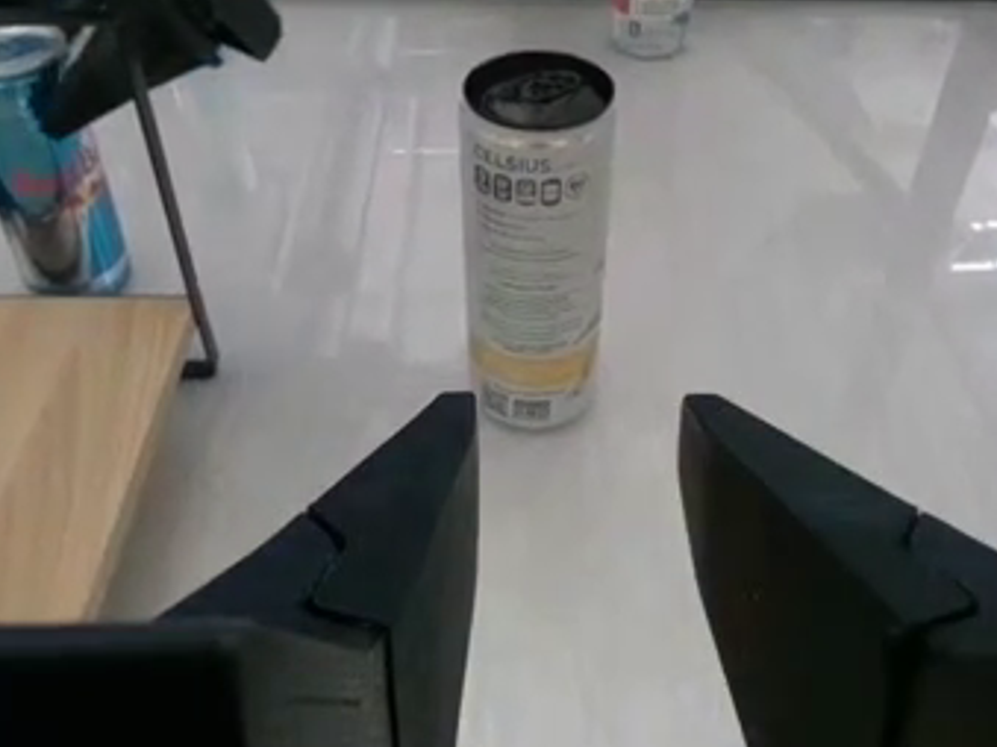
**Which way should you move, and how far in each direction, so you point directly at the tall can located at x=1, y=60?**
left 221 mm / up 2 mm

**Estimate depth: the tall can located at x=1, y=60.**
407 mm

